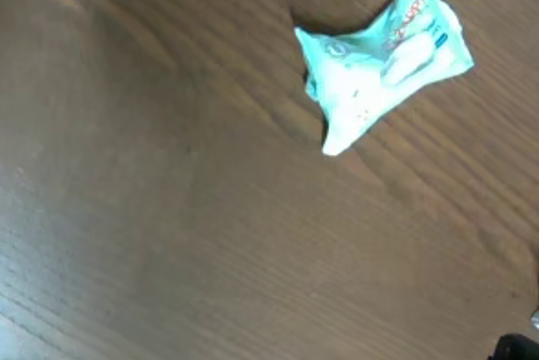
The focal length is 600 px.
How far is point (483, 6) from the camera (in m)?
0.418
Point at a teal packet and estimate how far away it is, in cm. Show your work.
Position in the image: (375, 64)
Edges: (309, 95), (457, 20)
Size in the image = sqrt((457 - 309)^2 + (95 - 20)^2) = 166 px
Actual size ≈ 10.5 cm
Distance = focal length * actual size / size in the image = 600 * 10.5 / 166 = 38.0 cm
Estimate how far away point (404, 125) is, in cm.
40.2
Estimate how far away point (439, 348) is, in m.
0.408
